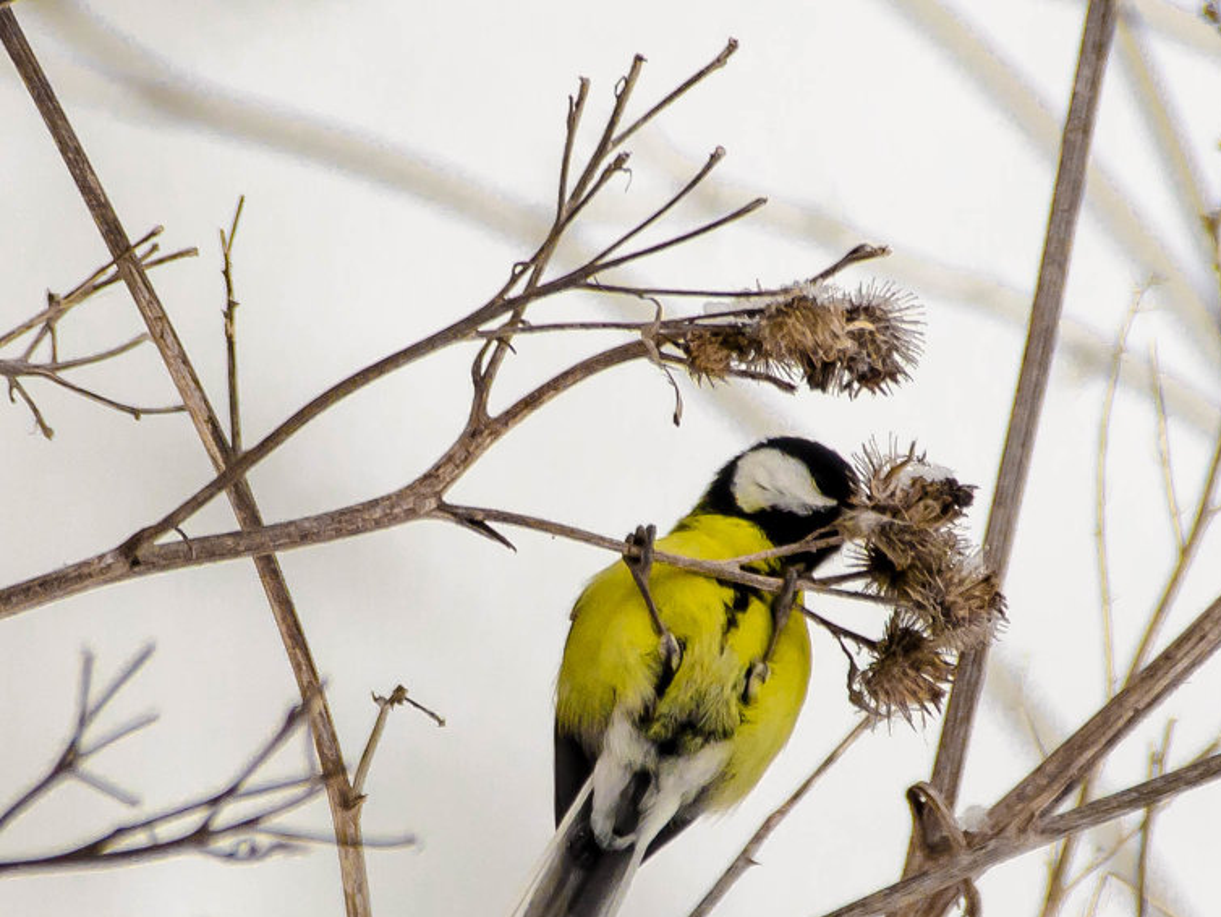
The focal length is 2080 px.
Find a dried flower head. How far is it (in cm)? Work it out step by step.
Location: (918, 580)
Edges: (912, 444), (922, 710)
Span in the image = √((922 - 912)² + (710 - 444)²) = 266 px
True span ≈ 5.2 cm
Distance = focal length · true span / span in the image = 2080 · 5.2 / 266 = 40.7 cm
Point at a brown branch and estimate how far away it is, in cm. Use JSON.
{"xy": [736, 870], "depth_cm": 43.6}
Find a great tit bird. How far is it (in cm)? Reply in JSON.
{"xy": [677, 690], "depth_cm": 51.7}
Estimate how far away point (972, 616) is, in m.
0.399
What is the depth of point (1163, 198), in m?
0.654
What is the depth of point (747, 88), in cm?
63.3
